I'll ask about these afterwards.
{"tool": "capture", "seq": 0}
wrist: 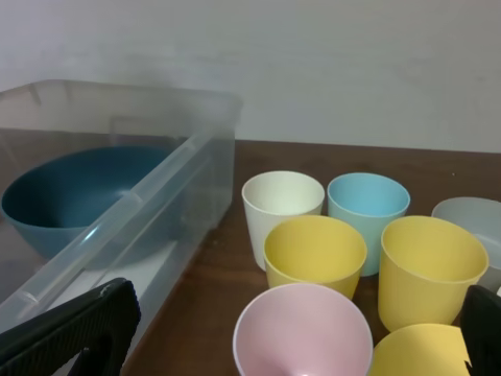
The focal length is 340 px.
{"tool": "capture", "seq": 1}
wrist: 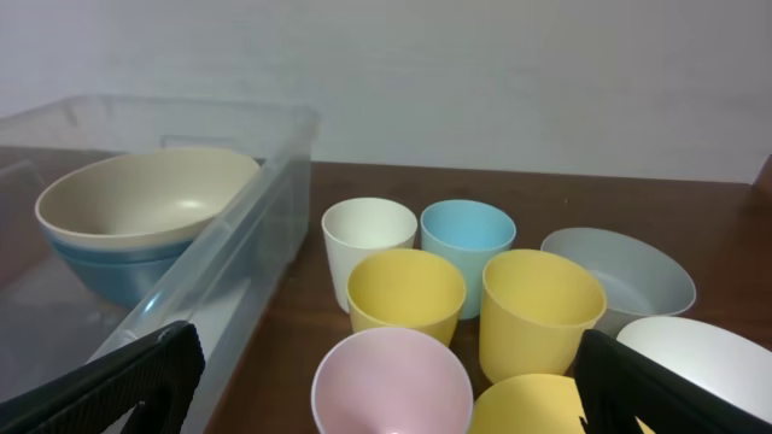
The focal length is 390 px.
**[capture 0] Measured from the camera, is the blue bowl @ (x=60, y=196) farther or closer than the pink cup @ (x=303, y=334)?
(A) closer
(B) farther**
B

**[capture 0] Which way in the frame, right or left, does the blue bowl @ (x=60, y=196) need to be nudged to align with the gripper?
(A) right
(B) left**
A

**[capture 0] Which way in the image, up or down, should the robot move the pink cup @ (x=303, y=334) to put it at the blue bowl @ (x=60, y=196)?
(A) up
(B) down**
A

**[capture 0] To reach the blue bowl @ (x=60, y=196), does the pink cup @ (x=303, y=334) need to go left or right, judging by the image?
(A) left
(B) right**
A

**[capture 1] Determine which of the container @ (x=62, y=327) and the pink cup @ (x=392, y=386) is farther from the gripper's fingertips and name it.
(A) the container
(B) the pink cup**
A

